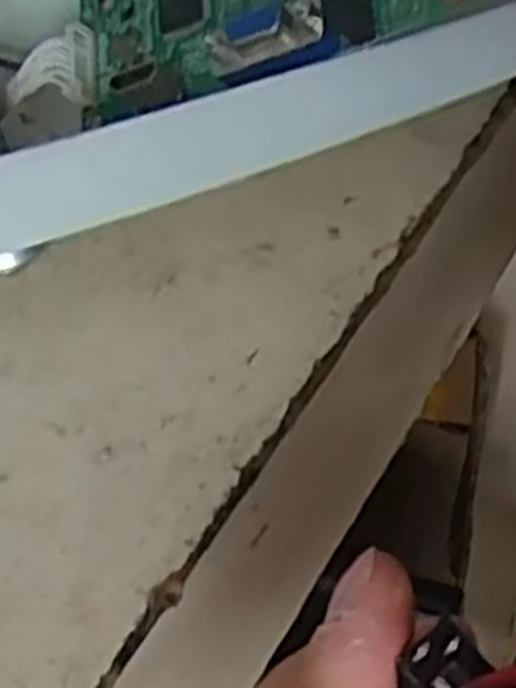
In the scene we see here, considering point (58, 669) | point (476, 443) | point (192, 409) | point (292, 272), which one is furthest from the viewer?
point (476, 443)

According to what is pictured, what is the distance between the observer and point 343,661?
0.131 metres

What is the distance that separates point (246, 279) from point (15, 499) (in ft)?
0.284

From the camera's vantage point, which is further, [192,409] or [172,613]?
[192,409]

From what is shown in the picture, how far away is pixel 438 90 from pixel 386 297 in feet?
0.180

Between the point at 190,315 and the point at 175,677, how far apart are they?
0.308 ft

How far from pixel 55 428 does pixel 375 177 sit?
0.395 ft

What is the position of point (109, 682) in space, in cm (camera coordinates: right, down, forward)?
(-3.1, 7.0, 20.5)

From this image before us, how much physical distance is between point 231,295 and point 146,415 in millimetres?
44

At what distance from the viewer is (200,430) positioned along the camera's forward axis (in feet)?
0.804

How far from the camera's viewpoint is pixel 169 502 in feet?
0.757

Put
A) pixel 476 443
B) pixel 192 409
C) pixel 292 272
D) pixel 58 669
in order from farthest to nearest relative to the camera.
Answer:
pixel 476 443 → pixel 292 272 → pixel 192 409 → pixel 58 669

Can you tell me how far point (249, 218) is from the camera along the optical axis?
290 millimetres

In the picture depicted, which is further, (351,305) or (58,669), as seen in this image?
(351,305)

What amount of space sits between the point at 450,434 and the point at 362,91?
1.293ft

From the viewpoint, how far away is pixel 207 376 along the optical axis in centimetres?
25.7

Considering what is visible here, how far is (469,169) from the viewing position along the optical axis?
0.983 ft

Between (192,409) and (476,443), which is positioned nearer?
(192,409)

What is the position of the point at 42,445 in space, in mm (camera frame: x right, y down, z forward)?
(-52, 25, 246)

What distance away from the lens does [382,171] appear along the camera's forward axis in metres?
0.301

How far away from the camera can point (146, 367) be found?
0.851 feet

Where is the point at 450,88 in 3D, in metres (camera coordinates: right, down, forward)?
(0.050, -0.066, 0.265)

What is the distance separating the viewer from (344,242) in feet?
0.926
